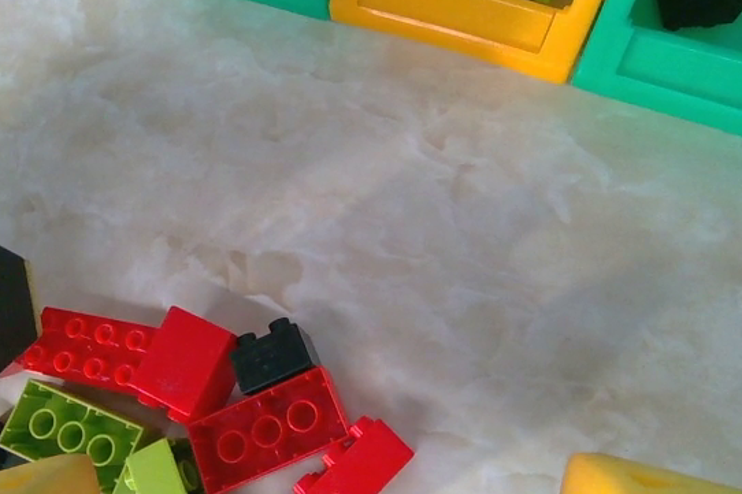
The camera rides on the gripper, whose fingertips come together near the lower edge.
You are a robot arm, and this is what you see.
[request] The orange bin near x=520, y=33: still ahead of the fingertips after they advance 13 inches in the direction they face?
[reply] No
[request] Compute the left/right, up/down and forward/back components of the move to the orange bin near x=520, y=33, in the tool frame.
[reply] Right 8.6 centimeters, up 6.7 centimeters and forward 19.2 centimeters
